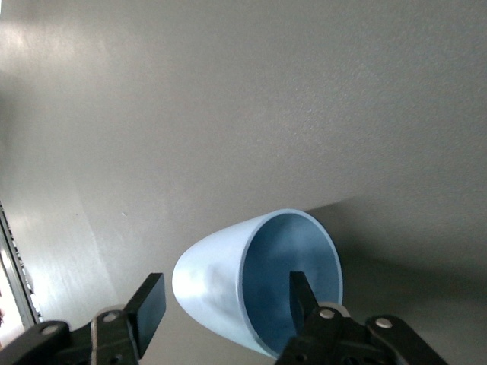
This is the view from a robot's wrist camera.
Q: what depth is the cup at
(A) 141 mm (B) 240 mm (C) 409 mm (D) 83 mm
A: A
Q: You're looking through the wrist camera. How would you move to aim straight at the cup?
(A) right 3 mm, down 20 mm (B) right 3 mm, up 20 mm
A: B
